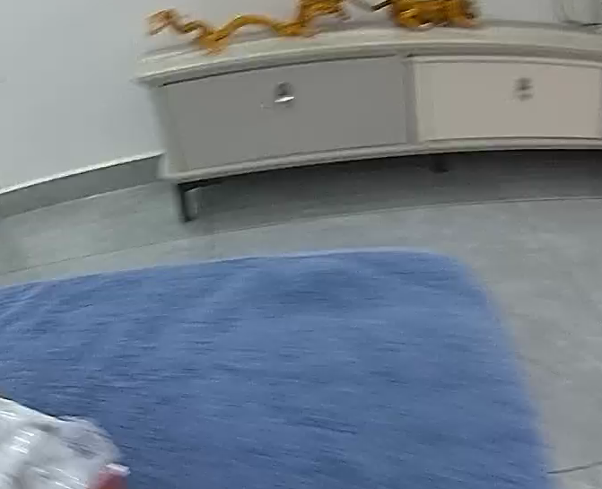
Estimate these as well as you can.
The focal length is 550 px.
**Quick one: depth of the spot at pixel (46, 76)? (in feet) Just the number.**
4.7

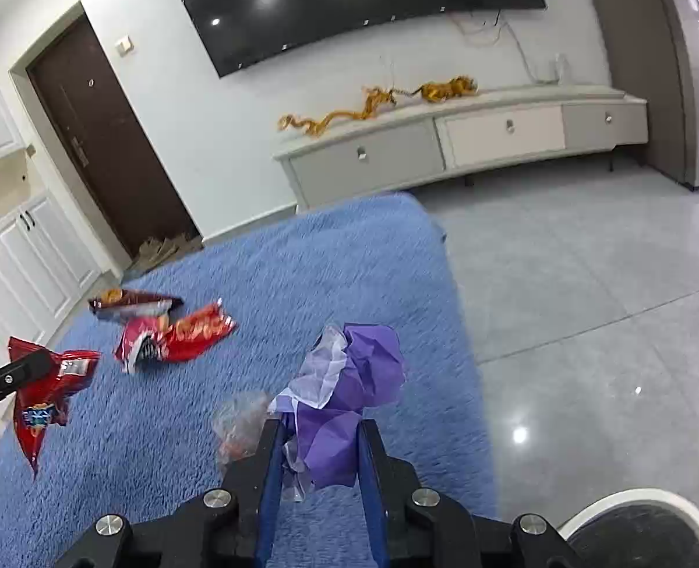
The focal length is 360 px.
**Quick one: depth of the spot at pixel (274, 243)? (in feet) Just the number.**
1.3

